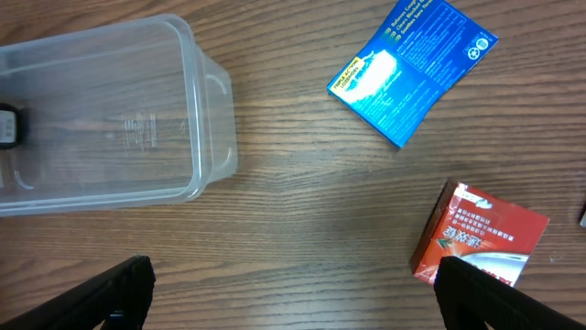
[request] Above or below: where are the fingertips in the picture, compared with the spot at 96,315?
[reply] The fingertips appear above the spot at 96,315 in the picture.
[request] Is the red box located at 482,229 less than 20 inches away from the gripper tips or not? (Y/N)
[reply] Y.
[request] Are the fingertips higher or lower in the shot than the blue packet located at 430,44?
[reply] The fingertips are lower in the shot.
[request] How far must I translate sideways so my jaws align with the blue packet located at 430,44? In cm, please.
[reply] 11.0 centimetres to the right to line up with the blue packet located at 430,44.
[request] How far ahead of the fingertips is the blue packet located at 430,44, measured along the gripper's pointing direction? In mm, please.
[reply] I'd say 181 millimetres.
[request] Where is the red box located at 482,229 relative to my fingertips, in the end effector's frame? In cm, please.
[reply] The TCP reaches the red box located at 482,229 after a tool-frame translation of 14.9 centimetres to the right, 7.0 centimetres down and 11.6 centimetres forward.
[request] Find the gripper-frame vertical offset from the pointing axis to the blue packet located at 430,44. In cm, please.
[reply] The up/down offset of the blue packet located at 430,44 from the tool axis, in the gripper's own frame, is 6.0 centimetres up.
